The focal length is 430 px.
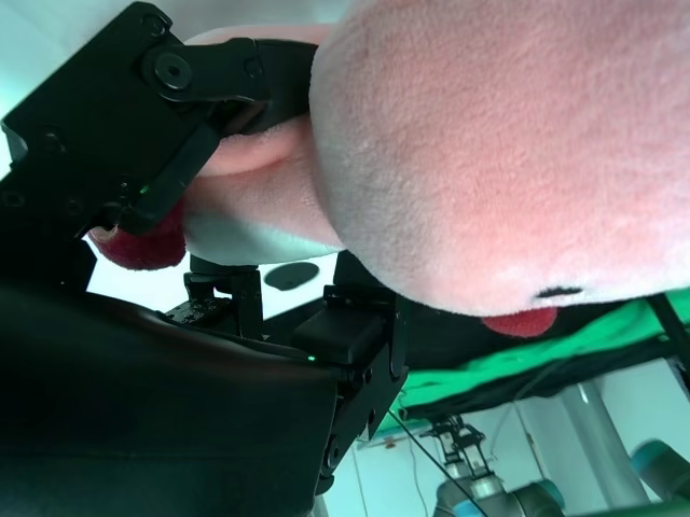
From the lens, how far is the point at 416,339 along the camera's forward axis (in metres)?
0.800

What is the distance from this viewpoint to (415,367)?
81.5cm

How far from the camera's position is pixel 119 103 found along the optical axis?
70 mm

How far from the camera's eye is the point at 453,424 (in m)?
1.390

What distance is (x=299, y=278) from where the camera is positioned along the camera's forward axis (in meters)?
0.444

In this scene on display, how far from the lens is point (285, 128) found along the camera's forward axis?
0.085 meters

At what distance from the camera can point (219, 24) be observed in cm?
18.8

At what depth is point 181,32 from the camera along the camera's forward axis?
18.6 centimetres
